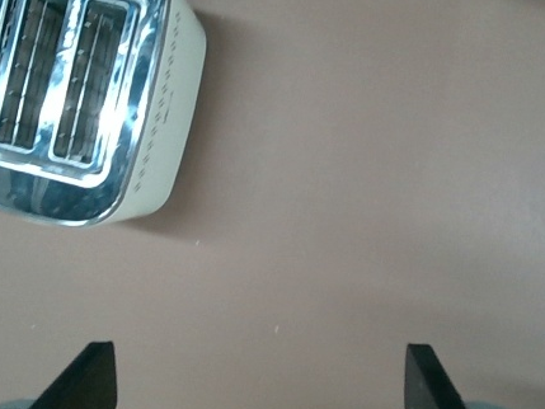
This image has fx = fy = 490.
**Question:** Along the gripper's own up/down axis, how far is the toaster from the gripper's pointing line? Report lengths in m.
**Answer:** up: 0.146

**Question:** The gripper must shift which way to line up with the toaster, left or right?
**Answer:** left

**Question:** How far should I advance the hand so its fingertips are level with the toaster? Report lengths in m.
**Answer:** 0.298

